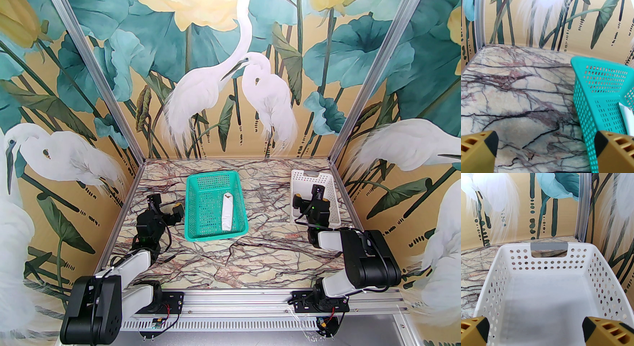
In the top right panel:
Query: By how much, and which way, is the napkin at column 629, row 118 off to the side of the gripper?
Result: right by 0.227 metres
Query: Would the gripper still be short of the napkin at column 629, row 118 after advancing 0.2 metres in the direction it points? (yes/no)
Result: no
